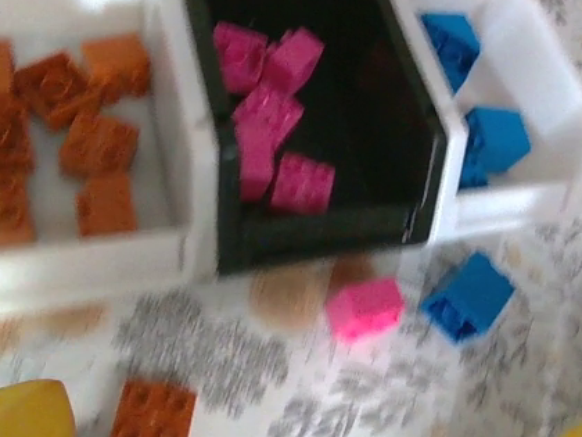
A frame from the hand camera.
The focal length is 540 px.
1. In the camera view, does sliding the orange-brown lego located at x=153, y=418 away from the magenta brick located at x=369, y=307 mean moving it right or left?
left
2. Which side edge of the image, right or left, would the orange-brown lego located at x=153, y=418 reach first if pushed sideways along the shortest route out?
left
